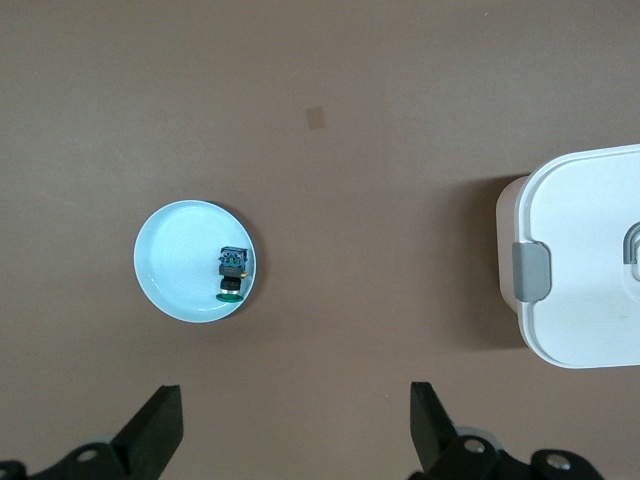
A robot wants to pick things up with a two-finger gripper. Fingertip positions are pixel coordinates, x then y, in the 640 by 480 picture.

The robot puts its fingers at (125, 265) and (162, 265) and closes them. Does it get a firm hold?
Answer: Yes

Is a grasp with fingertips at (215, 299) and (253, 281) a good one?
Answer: No

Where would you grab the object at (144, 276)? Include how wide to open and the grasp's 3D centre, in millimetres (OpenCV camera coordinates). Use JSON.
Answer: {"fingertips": [[216, 271], [264, 273]], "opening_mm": 72, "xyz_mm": [-123, 42, 579]}

